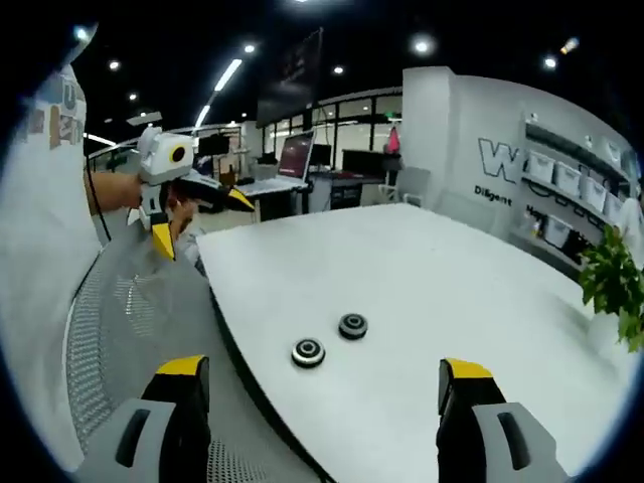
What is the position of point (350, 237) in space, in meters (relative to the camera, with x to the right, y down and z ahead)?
(0.076, -0.048, 0.625)

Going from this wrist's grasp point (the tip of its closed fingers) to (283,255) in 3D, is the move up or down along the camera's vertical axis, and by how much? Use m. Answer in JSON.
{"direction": "up", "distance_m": 0.059}

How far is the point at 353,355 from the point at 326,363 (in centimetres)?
3.9

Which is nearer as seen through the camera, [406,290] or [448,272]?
[406,290]

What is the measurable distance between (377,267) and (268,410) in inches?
14.64

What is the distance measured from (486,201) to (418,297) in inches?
40.26

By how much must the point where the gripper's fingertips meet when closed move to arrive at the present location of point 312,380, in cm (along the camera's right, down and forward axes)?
(-1.9, 9.3, 10.1)

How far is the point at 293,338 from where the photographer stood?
0.950 ft

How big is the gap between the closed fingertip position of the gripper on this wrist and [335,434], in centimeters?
13.1

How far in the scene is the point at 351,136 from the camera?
3087 mm

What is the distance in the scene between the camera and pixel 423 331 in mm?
294

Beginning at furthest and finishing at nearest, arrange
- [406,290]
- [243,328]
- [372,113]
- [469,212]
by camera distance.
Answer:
[372,113] → [469,212] → [406,290] → [243,328]

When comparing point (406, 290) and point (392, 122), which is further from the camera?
point (392, 122)

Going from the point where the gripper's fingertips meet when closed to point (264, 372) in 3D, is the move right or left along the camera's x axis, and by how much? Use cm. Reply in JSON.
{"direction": "left", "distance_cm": 8.1}

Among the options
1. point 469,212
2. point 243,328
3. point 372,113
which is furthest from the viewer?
point 372,113

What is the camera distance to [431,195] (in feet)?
4.069

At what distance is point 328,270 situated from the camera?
0.463 m

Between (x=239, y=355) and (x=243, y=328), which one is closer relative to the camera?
(x=239, y=355)

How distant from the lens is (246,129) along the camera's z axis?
3.688m

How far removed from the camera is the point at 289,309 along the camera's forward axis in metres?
0.346

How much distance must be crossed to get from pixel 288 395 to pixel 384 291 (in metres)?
0.263

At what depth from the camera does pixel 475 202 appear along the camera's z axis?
1003 mm

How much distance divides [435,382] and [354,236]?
48.3 cm

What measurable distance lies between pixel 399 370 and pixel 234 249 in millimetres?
501

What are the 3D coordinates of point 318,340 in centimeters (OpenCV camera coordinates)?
(-0.8, 11.5, 26.6)

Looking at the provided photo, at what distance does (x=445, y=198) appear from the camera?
115.7 centimetres

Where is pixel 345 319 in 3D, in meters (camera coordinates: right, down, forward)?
(0.031, 0.096, 0.302)
